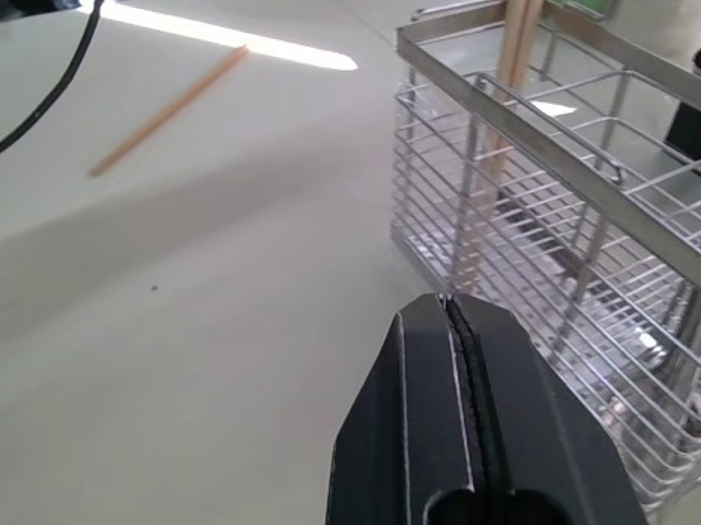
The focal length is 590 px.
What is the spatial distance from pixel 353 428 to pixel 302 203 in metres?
0.351

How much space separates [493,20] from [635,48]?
7.1cm

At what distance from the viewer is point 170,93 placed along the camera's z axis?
0.525 metres

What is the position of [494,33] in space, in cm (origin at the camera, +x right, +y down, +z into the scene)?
(7.4, -11.7, 30.2)

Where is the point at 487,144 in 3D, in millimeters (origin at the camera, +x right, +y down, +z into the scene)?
(62, -53, 269)

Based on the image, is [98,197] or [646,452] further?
[98,197]

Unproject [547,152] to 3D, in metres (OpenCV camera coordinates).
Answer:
(0.073, -0.041, 0.218)

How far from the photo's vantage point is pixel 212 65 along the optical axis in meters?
0.565

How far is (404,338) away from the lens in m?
0.076

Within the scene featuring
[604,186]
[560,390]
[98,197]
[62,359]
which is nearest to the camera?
[560,390]

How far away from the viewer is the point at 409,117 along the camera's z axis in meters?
0.312

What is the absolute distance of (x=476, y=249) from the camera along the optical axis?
0.299 meters

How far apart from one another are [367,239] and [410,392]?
1.041 feet

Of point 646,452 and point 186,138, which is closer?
point 646,452

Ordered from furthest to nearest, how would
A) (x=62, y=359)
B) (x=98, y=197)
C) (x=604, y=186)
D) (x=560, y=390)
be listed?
(x=98, y=197) → (x=62, y=359) → (x=604, y=186) → (x=560, y=390)

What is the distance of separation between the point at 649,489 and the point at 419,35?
225 mm

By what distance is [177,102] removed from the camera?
509mm

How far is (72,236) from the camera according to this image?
0.390 metres

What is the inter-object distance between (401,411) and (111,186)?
1.346 ft

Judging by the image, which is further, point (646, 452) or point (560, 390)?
point (646, 452)

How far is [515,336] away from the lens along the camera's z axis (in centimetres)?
7.7

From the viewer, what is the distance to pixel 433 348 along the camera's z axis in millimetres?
74

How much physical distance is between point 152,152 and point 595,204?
354 mm
